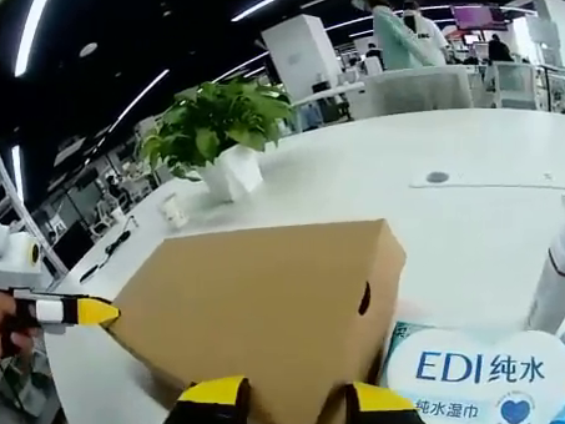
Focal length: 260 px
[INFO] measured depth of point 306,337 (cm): 12
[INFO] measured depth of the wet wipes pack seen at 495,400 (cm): 7
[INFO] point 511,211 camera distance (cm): 25
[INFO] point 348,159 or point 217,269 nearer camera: point 217,269
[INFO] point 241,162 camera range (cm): 63
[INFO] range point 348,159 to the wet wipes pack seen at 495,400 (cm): 59
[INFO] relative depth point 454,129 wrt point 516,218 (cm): 33
